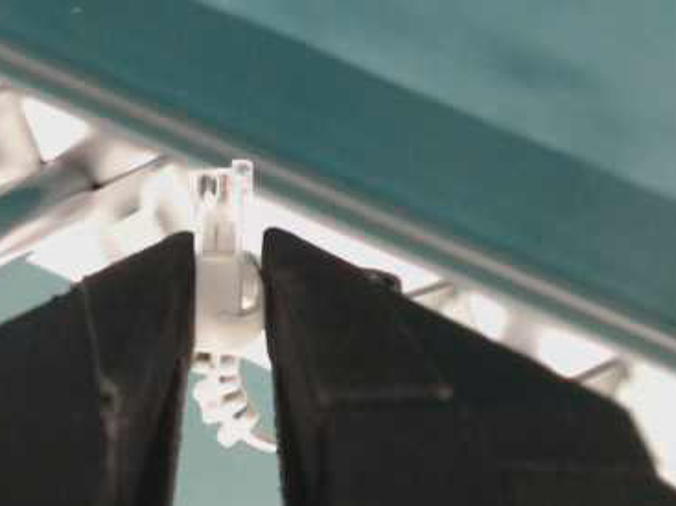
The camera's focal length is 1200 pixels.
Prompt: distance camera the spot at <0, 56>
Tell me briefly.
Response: It's 22.0 centimetres away.

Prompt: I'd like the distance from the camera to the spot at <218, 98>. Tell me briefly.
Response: I'd say 22.8 centimetres.

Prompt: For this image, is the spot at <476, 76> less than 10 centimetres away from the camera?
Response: no

